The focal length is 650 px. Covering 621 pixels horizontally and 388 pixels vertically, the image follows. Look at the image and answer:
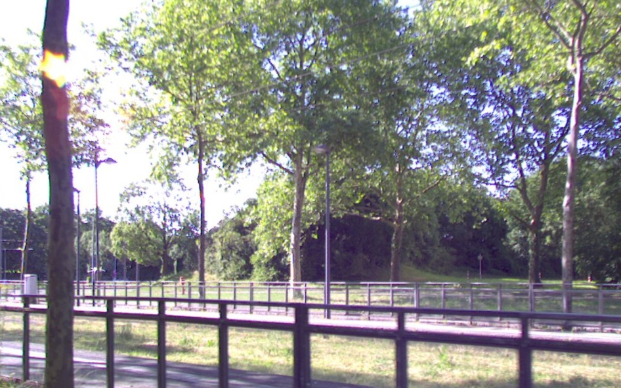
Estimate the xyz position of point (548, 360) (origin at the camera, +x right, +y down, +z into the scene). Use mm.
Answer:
(3896, 2657, 10581)

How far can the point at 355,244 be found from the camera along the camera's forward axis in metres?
49.4

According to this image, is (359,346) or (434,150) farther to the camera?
(434,150)

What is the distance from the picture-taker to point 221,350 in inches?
477

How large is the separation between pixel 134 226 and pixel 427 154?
35170mm

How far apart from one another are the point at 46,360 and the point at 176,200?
189 ft

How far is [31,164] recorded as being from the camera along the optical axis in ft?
85.8

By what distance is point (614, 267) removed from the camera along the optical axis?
34.7 metres

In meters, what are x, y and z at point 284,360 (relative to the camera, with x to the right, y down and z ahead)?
(-0.42, 2.65, 10.50)

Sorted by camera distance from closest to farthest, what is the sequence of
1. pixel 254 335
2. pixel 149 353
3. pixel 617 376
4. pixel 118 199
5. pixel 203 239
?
pixel 617 376, pixel 149 353, pixel 254 335, pixel 203 239, pixel 118 199

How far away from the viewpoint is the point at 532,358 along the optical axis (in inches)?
432

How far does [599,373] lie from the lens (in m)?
8.96

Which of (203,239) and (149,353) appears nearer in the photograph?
(149,353)

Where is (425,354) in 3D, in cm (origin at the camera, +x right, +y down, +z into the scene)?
(200, 272, 1128)

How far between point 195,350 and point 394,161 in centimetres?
2468

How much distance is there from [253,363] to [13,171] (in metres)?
19.1

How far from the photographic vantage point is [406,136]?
41.0m

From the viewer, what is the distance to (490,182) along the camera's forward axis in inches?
1538

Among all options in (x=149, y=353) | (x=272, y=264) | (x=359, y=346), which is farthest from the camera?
(x=272, y=264)

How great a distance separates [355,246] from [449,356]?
126 ft

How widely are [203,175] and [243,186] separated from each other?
10.6 ft

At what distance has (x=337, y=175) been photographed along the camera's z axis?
4554 centimetres

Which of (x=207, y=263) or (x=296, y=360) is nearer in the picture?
(x=296, y=360)
